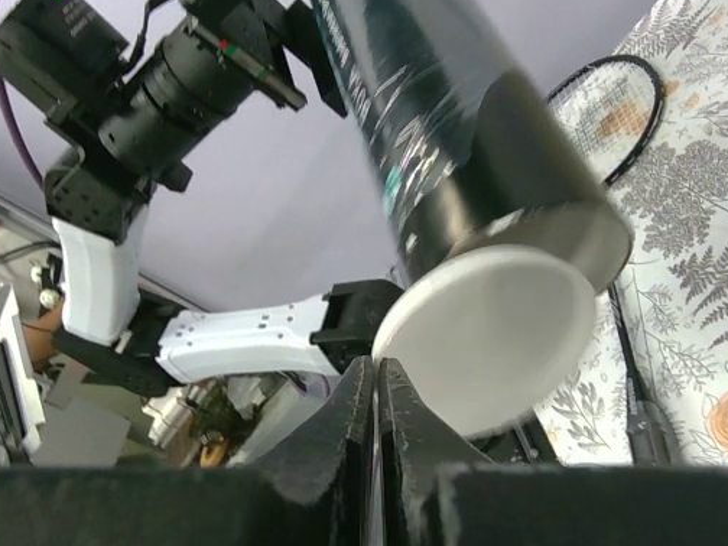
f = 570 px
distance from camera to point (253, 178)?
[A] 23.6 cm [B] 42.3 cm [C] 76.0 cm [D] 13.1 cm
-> C
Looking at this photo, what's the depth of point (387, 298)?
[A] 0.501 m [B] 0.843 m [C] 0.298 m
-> A
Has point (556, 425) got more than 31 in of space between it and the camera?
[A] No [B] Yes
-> A
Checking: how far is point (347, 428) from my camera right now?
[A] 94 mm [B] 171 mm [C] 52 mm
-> A
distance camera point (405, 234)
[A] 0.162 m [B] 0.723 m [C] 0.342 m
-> A
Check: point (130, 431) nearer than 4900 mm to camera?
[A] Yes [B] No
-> A
